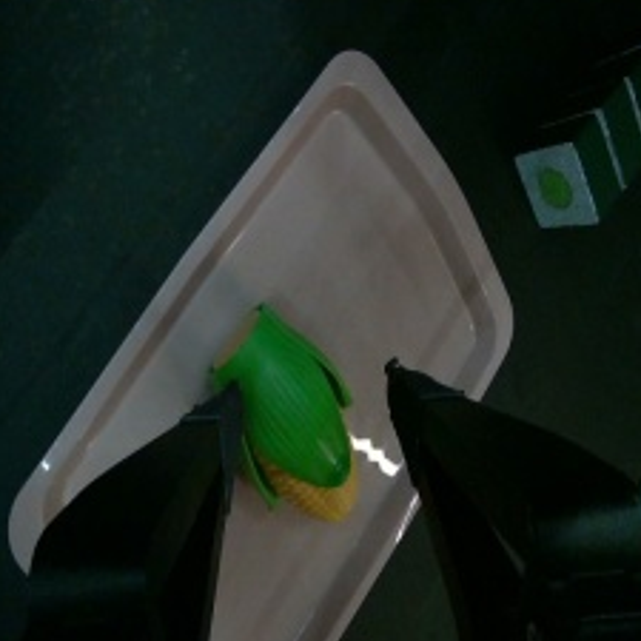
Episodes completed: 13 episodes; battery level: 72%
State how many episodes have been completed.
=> 13 episodes have been completed.
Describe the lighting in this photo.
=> The scene is dimly lit, with a dark background.
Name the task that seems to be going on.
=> Picking up or placing toy corn
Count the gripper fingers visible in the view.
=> Two gripper fingers
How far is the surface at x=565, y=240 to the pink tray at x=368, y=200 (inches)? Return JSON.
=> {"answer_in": 4.9}
